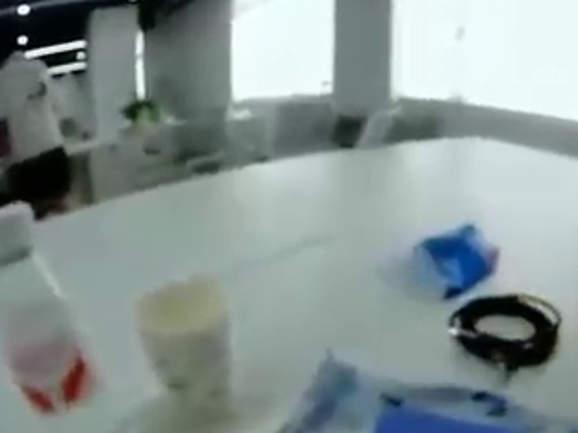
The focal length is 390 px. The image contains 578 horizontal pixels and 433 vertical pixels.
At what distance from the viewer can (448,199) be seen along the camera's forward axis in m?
0.760

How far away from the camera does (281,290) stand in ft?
1.418

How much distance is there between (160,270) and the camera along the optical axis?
20.00 inches

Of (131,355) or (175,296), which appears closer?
(175,296)

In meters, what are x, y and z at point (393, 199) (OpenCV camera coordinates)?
(0.204, -0.036, 0.764)

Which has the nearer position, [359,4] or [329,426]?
[329,426]

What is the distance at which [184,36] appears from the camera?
5.188m

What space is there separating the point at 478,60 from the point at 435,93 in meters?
0.420

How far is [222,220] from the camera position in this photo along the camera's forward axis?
0.695 meters

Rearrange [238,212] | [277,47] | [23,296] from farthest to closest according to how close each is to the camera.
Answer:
[277,47], [238,212], [23,296]

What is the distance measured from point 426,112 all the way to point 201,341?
109.28 inches

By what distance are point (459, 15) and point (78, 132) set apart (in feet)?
16.482

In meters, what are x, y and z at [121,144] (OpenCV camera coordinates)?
(-1.287, -0.585, 2.809)

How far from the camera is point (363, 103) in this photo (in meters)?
3.088

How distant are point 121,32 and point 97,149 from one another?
10.817 feet

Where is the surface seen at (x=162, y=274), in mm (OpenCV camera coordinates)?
(-168, 70, 498)

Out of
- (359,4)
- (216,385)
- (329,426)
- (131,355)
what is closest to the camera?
(329,426)

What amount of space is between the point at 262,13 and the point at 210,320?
4.308 m

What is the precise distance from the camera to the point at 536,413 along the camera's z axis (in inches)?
8.47

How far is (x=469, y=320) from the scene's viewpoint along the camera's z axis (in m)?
0.330

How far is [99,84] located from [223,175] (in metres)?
4.878

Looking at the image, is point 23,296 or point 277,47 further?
point 277,47

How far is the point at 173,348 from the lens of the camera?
228mm
